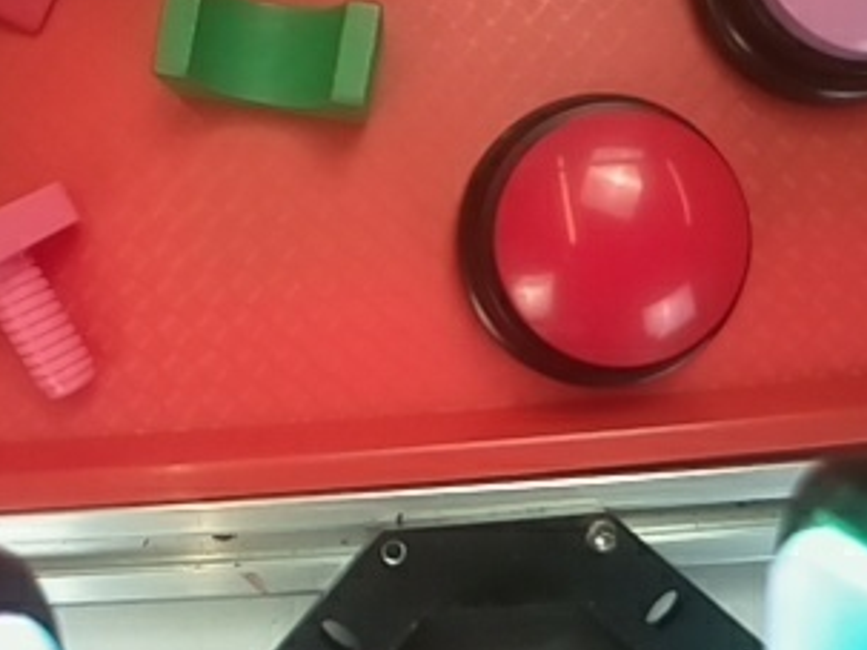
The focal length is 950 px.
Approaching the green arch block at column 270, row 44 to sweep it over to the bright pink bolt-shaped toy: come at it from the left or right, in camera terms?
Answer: right
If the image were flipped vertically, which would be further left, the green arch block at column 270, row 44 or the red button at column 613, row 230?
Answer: the green arch block
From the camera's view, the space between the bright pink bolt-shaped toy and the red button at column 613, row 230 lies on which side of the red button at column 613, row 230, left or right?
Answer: left
